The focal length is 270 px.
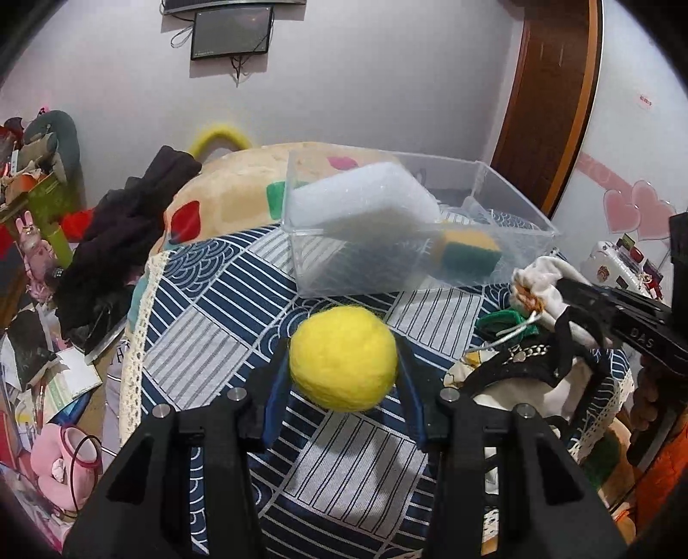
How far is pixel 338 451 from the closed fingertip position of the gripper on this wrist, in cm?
7.5

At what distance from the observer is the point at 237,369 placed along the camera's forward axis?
0.566 ft

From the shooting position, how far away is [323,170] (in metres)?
0.284

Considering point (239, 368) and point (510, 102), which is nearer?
point (239, 368)

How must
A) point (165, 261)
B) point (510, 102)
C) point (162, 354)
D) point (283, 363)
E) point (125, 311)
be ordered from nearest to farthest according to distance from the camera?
point (283, 363) < point (162, 354) < point (165, 261) < point (125, 311) < point (510, 102)

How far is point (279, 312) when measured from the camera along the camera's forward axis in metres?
0.207

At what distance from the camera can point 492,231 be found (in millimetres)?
186

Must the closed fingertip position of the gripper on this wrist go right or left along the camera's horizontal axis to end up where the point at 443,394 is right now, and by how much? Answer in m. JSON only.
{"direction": "right", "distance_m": 0.031}

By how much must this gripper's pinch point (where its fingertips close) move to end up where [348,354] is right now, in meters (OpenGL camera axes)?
(0.001, 0.006, 0.034)

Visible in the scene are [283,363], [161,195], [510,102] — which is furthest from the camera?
[510,102]

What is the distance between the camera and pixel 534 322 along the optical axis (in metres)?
0.150

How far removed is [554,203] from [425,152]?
106.7 cm

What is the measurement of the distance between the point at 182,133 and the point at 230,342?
1448 mm

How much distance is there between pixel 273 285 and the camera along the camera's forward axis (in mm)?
225

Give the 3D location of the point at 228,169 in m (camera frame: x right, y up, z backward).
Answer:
(-0.281, 0.263, -0.558)

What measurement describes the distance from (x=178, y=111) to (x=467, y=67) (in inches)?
75.93

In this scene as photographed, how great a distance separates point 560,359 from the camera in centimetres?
10.3

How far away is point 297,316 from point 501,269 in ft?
0.642

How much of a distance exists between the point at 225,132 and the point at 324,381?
1513mm

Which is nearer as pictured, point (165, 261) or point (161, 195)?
point (165, 261)

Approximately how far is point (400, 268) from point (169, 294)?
20.7cm

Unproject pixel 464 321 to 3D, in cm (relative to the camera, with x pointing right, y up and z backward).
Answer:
(10.6, -3.9, -21.5)

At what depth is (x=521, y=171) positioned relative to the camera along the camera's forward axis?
163.9 cm

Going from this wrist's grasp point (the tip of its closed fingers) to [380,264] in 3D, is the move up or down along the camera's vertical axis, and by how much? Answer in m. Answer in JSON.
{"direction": "up", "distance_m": 0.045}

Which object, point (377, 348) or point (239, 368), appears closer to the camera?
point (377, 348)

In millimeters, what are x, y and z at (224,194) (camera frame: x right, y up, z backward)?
(-247, 171, -484)

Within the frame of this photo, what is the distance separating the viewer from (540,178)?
148.4 cm
